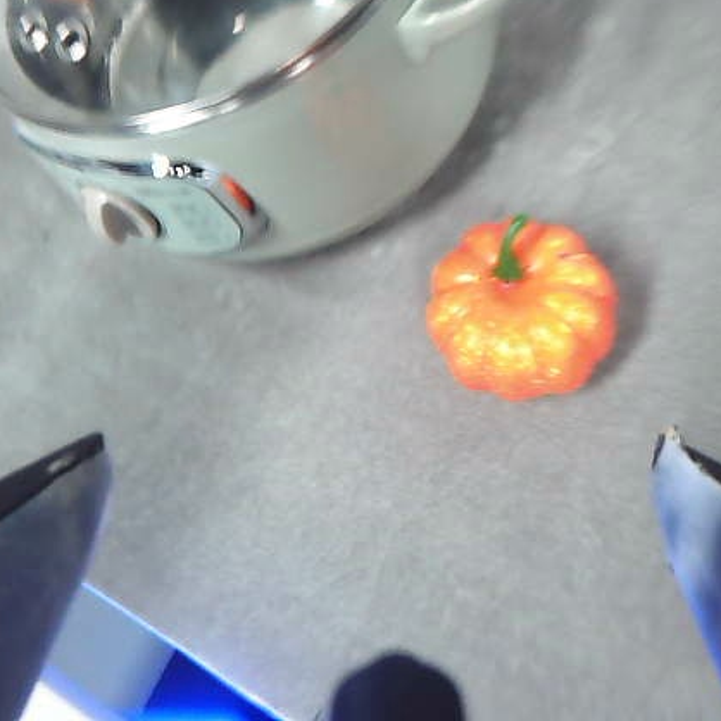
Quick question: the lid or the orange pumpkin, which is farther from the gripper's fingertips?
The lid
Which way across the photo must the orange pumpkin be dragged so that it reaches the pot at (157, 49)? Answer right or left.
Left
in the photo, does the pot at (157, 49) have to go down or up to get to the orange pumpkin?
Down
